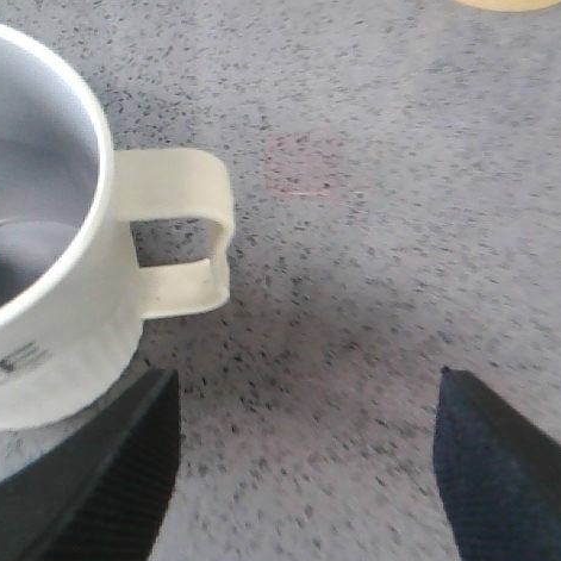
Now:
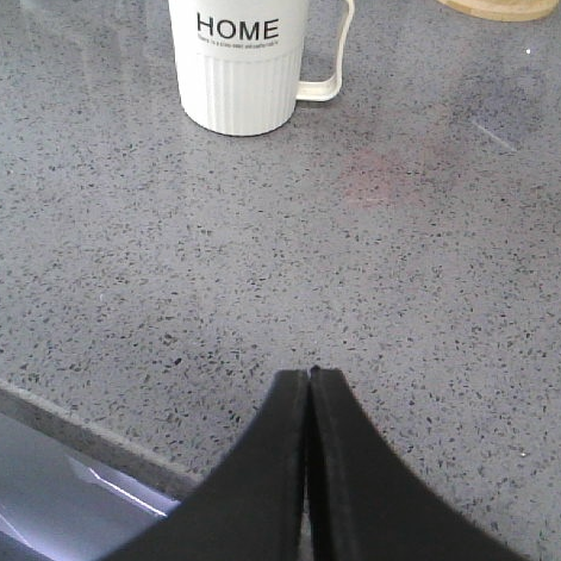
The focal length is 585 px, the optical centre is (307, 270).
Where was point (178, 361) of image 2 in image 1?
out of view
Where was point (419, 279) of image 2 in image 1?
out of view
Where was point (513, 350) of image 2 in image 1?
out of view
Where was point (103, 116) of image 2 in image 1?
out of view
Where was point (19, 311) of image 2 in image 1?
out of view
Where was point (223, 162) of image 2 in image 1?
hidden
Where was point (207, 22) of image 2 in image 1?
out of view
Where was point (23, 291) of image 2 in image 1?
out of view
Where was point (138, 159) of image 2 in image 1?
out of view
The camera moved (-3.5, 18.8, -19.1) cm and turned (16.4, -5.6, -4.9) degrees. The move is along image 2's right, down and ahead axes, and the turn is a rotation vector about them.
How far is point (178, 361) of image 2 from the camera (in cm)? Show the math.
In image 1: out of view, so can't triangulate
Estimated depth ≈ 26.7 cm
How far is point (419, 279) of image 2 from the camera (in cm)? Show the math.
In image 1: out of view, so can't triangulate
Estimated depth ≈ 31.2 cm
